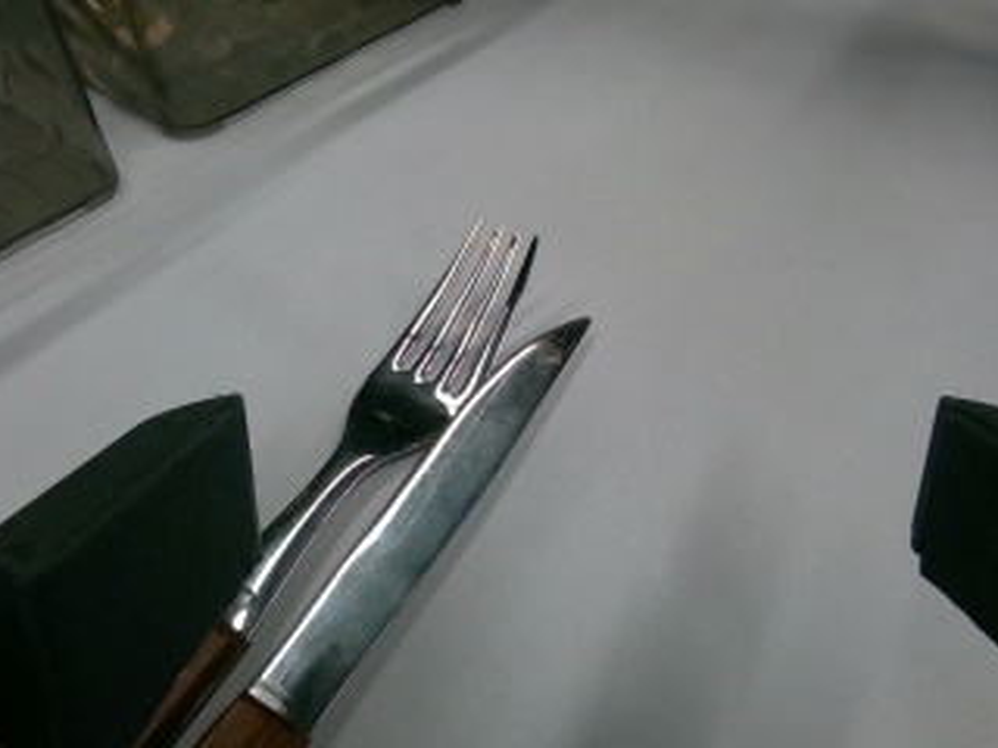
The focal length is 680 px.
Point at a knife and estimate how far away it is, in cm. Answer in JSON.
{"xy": [269, 718], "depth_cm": 10.6}
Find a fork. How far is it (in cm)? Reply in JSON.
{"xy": [425, 381], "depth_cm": 15.6}
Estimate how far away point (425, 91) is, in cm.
23.8
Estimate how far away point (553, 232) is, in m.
0.197
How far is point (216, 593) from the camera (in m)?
0.076
